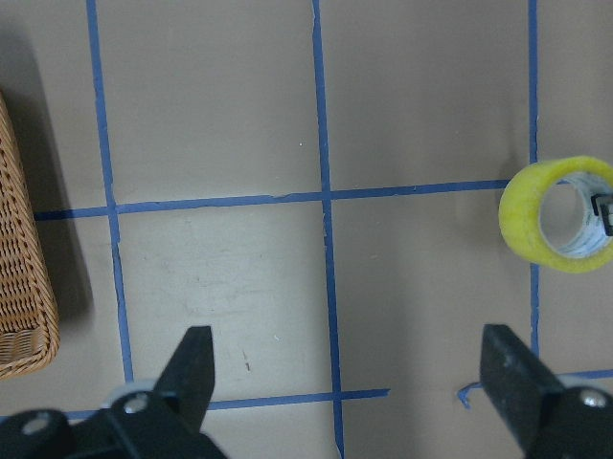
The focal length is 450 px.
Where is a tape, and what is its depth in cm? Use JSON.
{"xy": [588, 251], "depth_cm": 45.8}
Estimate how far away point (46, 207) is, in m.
0.490
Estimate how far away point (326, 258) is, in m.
0.510
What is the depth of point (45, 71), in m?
0.474
